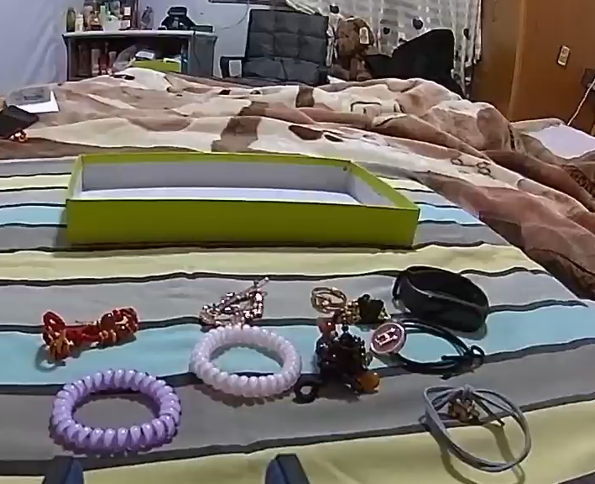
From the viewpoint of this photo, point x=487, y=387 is 26 centimeters away.
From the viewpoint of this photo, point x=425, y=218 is 50 centimeters away.
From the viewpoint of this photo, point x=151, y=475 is 16 centimeters away.
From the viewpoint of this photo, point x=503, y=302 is 36 centimeters away.
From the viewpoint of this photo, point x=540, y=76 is 196 centimeters away.
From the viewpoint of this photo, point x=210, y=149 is 93 centimeters away.
